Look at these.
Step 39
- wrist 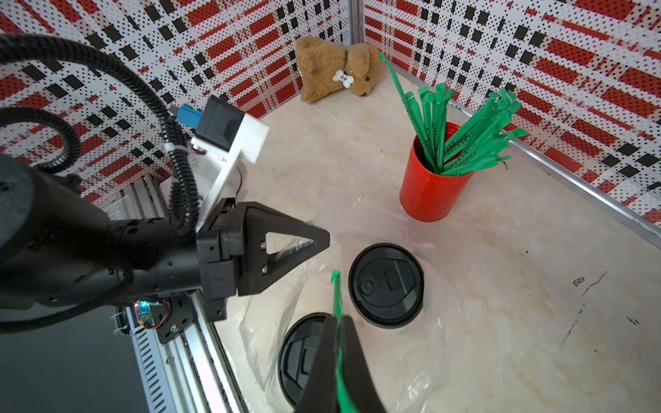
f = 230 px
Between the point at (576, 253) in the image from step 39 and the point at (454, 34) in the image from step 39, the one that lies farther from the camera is the point at (454, 34) in the image from step 39.
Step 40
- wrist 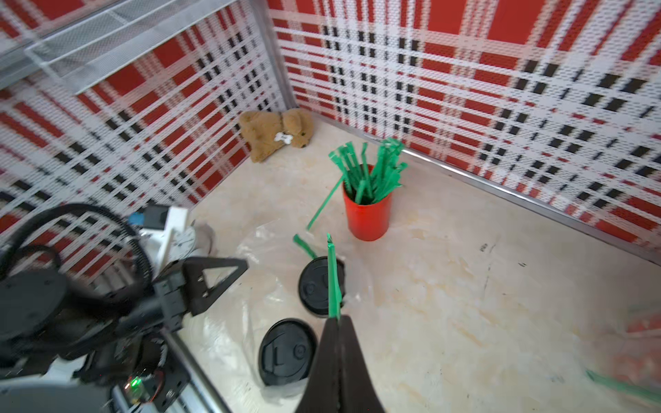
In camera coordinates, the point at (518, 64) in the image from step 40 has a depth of 434 mm.
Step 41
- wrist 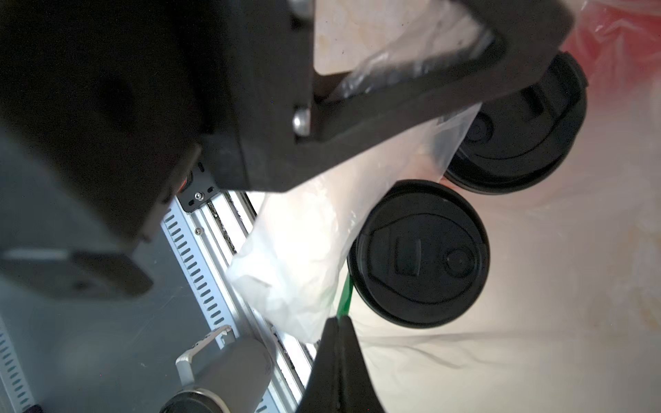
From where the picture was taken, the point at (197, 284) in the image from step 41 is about 347 mm away.
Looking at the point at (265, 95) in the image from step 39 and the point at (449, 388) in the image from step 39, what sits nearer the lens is the point at (449, 388) in the image from step 39.
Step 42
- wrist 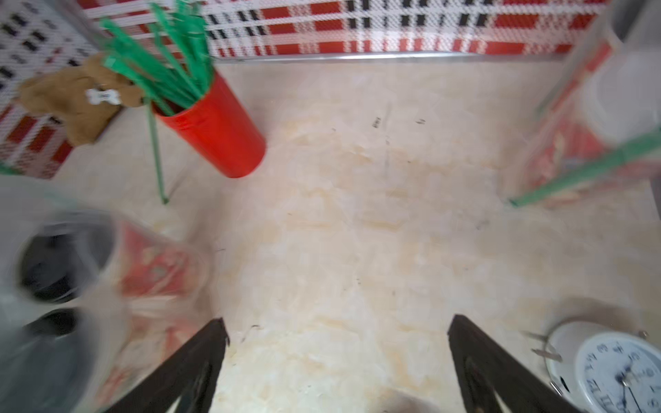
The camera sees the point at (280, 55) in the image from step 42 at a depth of 596 mm.
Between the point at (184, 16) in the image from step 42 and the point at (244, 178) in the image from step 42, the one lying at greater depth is the point at (244, 178) in the image from step 42.
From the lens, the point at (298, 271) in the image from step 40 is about 569 mm away.
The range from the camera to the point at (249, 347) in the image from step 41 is 307 mm.
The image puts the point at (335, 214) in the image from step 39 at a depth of 506 mm.
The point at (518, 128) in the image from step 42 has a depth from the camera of 377 mm.
